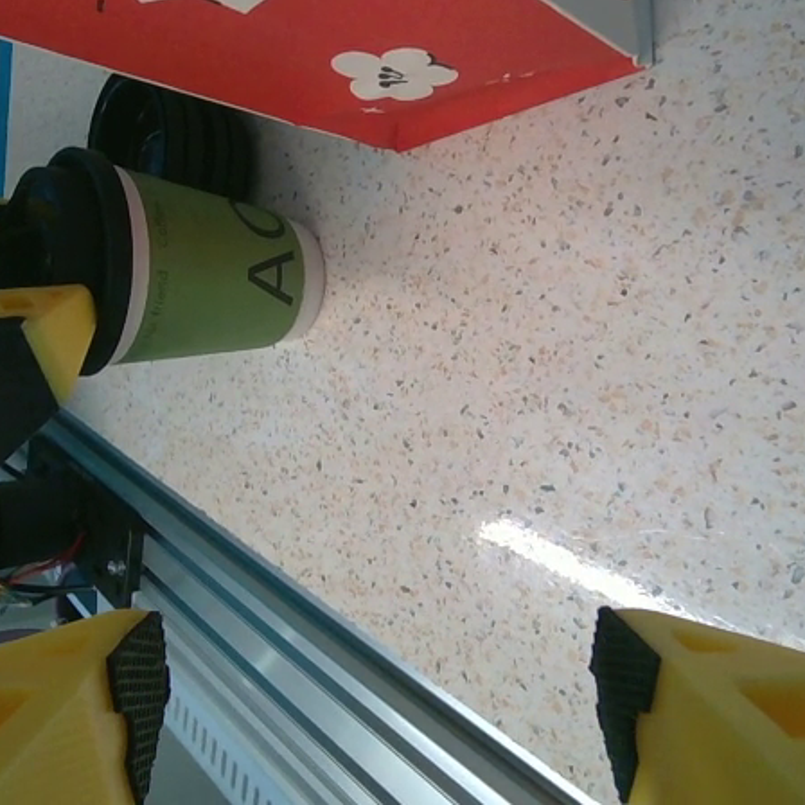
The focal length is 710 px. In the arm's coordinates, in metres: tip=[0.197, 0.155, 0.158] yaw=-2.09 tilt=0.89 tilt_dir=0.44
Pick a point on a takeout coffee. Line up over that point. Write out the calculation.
Takeout coffee: at (212, 277)
Where the gripper would land: (756, 500)
Offset right in the picture ≈ -0.177 m
Offset up in the picture ≈ 0.078 m
Picture right, in the arm's axes = (cos(yaw), sin(yaw)) = (cos(-2.09), sin(-2.09)) = (-0.496, -0.868)
Picture up, in the arm's axes = (-sin(yaw), cos(yaw)) = (0.868, -0.496)
Move = offset right × picture right + offset up × picture up = -0.177 × (-0.496, -0.868) + 0.078 × (0.868, -0.496) = (0.155, 0.115) m
New position = tip + move = (0.197, 0.155) + (0.155, 0.115) = (0.352, 0.270) m
Distance to move = √(0.155² + 0.115²) = 0.193 m
Lined up before the move (within 0.02 m)? 0.193 ≥ 0.02, so no
